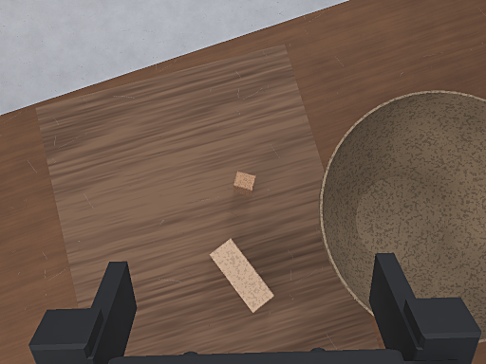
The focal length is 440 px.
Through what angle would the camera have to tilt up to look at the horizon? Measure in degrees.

approximately 81 degrees

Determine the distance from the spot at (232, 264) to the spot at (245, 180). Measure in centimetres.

approximately 8.3 cm

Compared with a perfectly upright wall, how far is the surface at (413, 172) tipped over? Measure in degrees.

approximately 45 degrees

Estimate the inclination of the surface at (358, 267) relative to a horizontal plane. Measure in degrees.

approximately 52 degrees

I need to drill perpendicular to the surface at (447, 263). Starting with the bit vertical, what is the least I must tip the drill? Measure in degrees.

approximately 47 degrees

